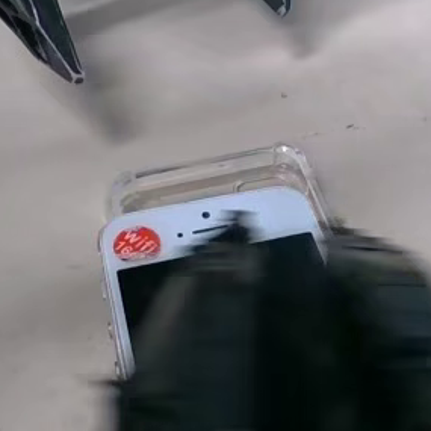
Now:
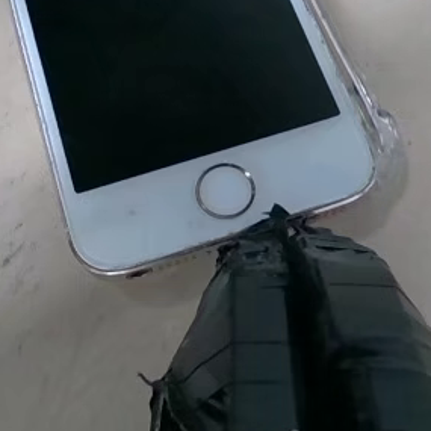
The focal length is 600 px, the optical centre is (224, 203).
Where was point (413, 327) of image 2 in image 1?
on the gripper
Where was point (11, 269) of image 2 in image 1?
out of view
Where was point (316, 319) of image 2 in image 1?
on the gripper
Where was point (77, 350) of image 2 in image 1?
out of view
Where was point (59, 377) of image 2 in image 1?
out of view
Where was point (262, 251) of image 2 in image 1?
on the gripper
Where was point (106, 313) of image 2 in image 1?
out of view
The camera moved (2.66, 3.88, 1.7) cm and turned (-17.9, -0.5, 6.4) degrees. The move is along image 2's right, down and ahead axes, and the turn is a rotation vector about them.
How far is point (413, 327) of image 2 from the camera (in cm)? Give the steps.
In image 1: it moves with the camera, so can't triangulate
Depth by eye ≈ 6.8 cm
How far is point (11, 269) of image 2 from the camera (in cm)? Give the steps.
In image 1: out of view, so can't triangulate
Depth by eye ≈ 12.0 cm
